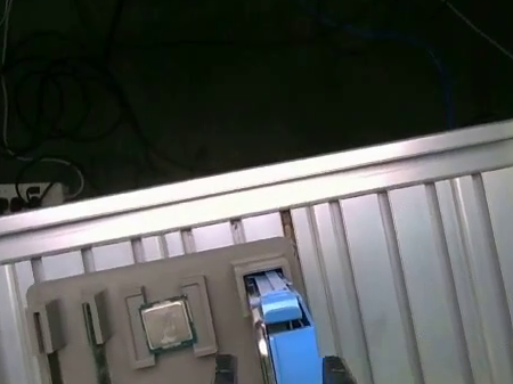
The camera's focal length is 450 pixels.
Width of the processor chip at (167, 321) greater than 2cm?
yes
